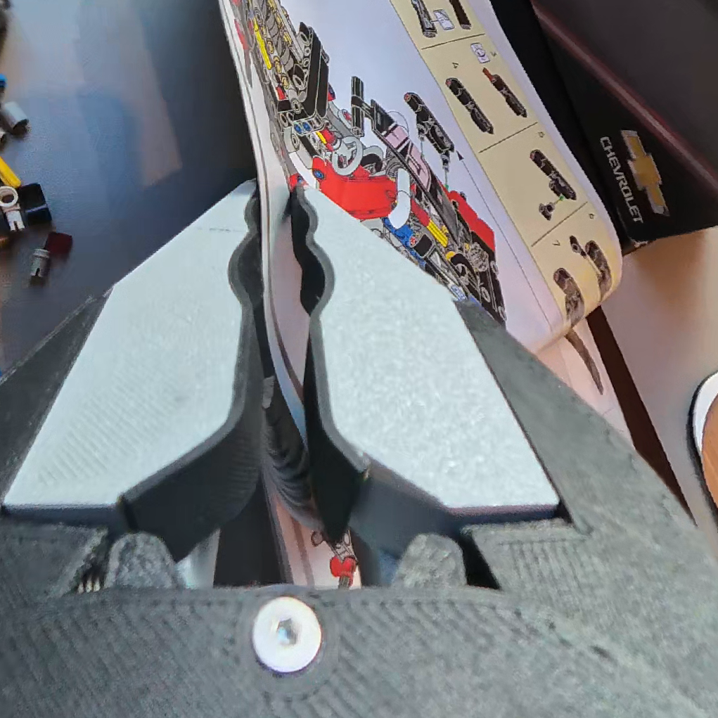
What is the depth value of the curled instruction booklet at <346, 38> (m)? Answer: 0.193 meters
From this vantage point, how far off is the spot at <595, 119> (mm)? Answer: 285 millimeters
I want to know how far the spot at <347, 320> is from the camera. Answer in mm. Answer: 92 millimeters
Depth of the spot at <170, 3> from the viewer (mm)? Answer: 205 millimeters
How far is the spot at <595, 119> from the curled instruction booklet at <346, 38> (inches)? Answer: 6.0 inches
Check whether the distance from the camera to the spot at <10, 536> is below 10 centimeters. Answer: Yes
